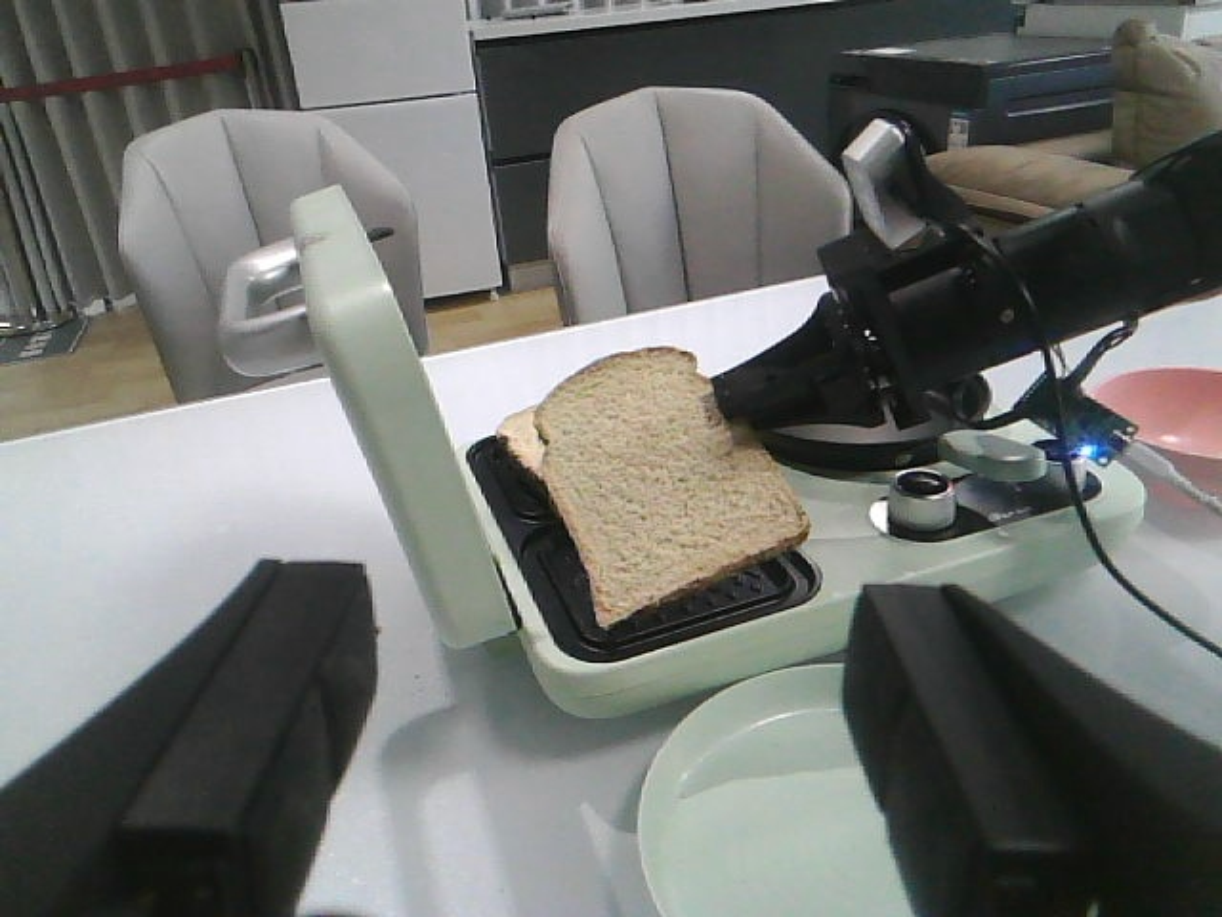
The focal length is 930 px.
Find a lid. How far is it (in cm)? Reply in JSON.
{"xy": [358, 325], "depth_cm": 32.6}
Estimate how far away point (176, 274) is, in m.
1.531
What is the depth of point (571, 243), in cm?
134.8
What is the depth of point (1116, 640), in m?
0.490
